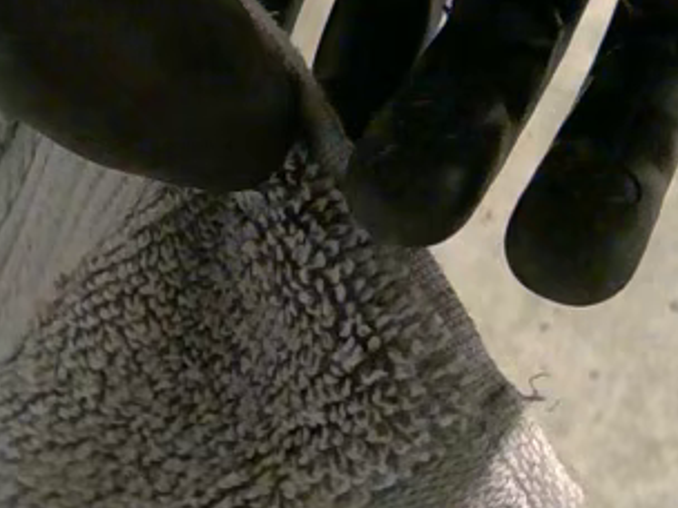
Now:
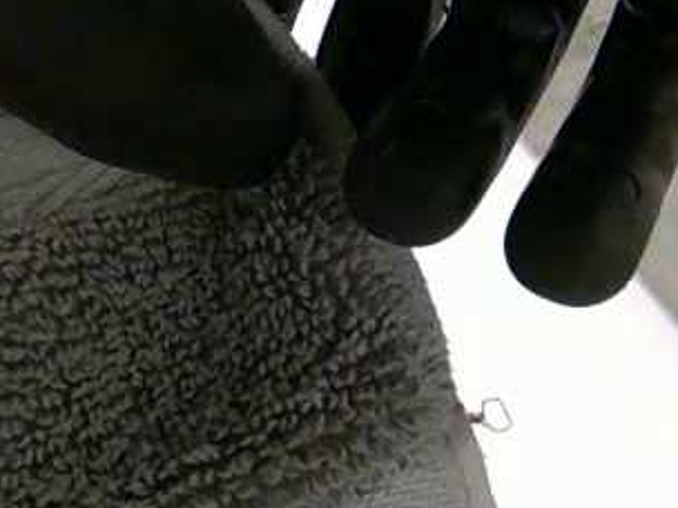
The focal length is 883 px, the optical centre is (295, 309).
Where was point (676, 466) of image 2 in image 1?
out of view
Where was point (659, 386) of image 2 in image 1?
out of view
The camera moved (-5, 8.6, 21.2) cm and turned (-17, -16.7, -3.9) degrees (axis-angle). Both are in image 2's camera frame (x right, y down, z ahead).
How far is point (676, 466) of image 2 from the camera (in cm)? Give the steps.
Match in image 1: out of view, so can't triangulate
Depth by eye ≈ 45.9 cm
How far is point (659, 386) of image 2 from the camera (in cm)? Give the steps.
Match in image 1: out of view, so can't triangulate
Depth by eye ≈ 49.2 cm
